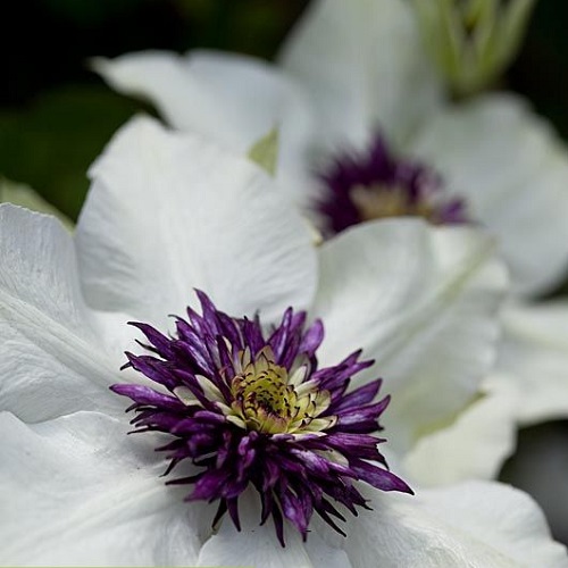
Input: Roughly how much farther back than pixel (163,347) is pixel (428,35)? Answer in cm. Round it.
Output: about 12 centimetres
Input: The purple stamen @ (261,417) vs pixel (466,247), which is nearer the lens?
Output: the purple stamen @ (261,417)
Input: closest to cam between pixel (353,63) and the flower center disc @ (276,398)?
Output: the flower center disc @ (276,398)
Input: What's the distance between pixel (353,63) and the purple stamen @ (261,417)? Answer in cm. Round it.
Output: about 15 centimetres
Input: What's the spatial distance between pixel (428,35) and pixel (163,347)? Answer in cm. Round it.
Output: about 14 centimetres
